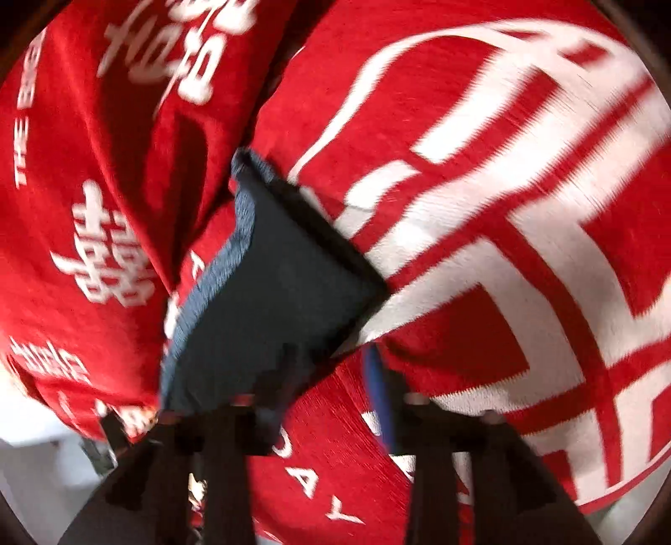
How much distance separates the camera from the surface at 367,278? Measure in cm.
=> 13.3 cm.
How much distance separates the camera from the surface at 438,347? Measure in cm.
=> 11.5 cm.
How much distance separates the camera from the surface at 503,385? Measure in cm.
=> 9.2 cm.
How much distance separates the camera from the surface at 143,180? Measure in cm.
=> 19.3 cm.
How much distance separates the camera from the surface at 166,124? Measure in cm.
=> 16.9 cm.
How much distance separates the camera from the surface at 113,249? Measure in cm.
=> 24.3 cm.
